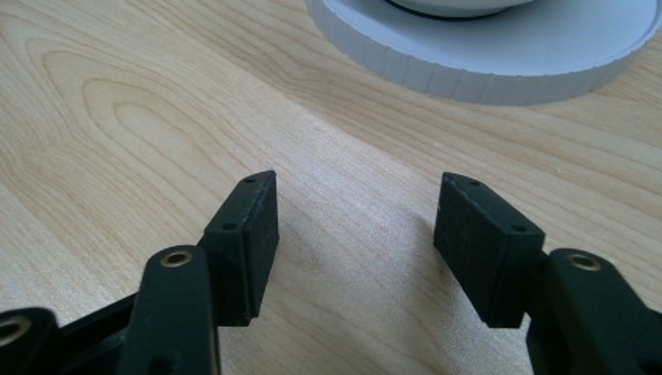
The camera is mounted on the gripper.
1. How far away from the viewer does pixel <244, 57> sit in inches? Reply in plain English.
The distance between the lens and pixel <244, 57> is 5.9 inches.
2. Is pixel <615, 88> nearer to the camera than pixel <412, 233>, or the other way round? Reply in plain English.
In the comparison between pixel <412, 233> and pixel <615, 88>, the closer to the camera is pixel <412, 233>.
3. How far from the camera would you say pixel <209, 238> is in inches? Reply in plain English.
Seen from the camera, pixel <209, 238> lies at a depth of 2.6 inches.
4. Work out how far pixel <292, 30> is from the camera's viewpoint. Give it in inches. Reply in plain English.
Along the camera's viewing axis, pixel <292, 30> is 6.2 inches out.
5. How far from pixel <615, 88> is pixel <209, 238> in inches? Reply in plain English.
The actual distance between pixel <209, 238> and pixel <615, 88> is close to 6.7 inches.
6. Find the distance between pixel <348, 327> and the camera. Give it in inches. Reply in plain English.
The camera is separated from pixel <348, 327> by 3.7 inches.
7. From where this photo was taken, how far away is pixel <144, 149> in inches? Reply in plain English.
The estimated depth of pixel <144, 149> from the camera is 4.9 inches.
